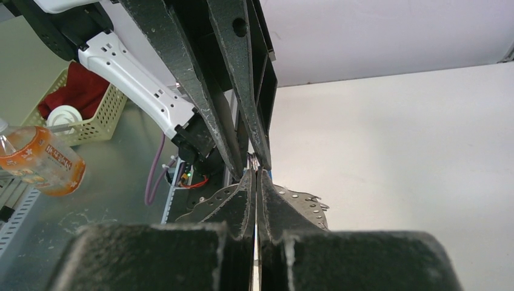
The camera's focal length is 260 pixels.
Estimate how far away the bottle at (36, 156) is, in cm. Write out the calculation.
True size ≈ 10.7 cm
Edges: (23, 180), (51, 132)
Apparent size = √((51 − 23)² + (180 − 132)²) = 56 px
Distance from the camera = focal length × true size ÷ apparent size = 260 × 10.7 ÷ 56 = 49.7 cm
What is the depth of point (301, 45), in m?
0.679
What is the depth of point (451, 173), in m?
0.478
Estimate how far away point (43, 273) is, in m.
0.483
